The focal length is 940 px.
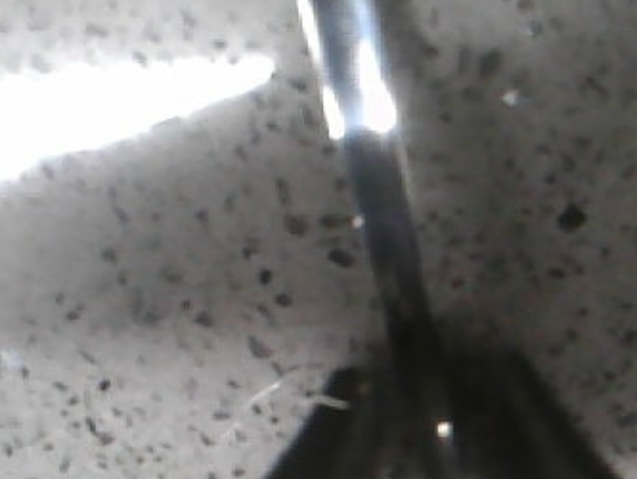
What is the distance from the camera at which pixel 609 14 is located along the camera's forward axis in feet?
0.344

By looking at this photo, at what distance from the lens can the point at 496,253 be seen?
0.117 metres

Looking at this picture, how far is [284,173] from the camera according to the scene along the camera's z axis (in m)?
0.115

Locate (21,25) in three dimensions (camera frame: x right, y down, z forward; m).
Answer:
(-0.033, -0.024, 0.110)

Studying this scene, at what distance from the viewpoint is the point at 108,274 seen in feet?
0.400

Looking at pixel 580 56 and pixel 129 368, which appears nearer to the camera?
pixel 580 56

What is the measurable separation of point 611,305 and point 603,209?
0.013 metres

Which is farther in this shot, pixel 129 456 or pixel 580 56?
pixel 129 456

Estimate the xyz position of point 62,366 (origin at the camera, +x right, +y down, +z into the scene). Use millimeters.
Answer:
(-33, 16, 127)

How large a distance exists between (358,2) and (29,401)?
0.068 metres

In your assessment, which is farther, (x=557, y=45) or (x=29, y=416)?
(x=29, y=416)

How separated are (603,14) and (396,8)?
24mm

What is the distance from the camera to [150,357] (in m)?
0.126

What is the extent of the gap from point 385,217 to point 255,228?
1.6 centimetres

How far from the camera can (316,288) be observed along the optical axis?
121 millimetres

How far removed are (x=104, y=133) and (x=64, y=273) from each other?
0.019 m

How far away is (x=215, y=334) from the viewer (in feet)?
0.408

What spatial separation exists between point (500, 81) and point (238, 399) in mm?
54

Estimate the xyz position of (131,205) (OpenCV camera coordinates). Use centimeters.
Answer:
(-2.3, -0.4, 11.8)

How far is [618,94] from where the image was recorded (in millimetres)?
108

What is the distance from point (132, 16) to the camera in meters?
0.108
